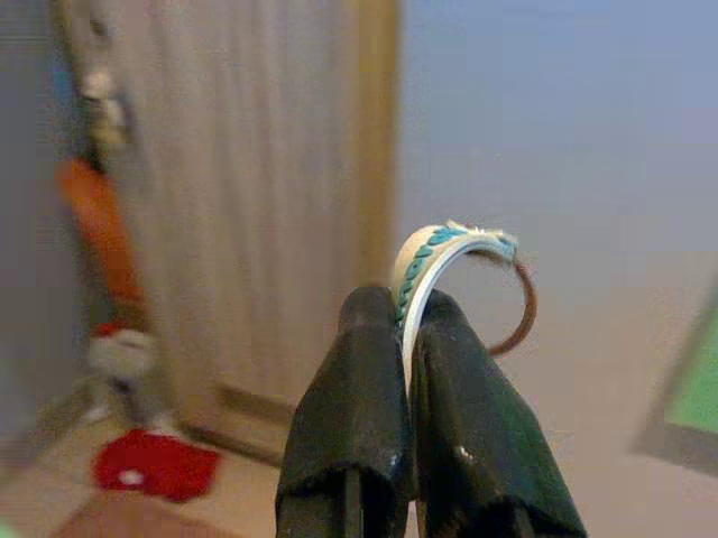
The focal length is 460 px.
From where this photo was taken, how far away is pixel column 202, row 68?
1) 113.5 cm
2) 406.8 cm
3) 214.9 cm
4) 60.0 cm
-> 4
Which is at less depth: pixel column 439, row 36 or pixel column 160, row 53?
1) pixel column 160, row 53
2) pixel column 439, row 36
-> 2
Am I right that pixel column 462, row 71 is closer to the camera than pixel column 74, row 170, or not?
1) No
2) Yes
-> 2
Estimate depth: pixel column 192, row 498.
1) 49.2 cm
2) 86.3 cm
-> 2
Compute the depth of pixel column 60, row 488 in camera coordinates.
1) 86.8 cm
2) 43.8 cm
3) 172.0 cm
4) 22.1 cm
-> 1
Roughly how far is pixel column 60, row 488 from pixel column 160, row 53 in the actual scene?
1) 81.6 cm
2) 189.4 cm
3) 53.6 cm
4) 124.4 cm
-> 1
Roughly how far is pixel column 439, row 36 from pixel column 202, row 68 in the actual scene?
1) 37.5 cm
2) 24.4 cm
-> 1
